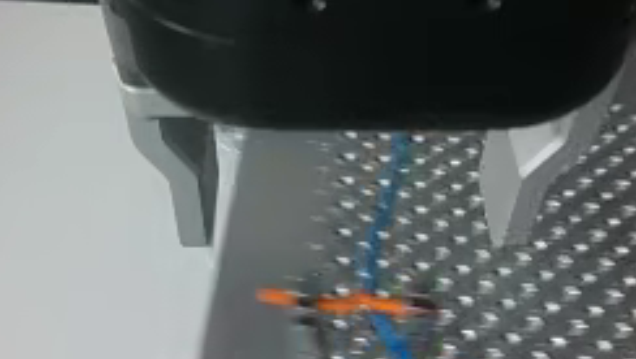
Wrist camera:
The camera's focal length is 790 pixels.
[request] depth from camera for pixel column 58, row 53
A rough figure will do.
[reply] 59 cm.
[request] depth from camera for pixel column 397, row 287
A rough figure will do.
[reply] 39 cm.
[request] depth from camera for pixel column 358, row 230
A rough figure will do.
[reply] 42 cm.
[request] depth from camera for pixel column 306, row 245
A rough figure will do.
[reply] 41 cm.
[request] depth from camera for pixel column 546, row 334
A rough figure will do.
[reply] 37 cm.
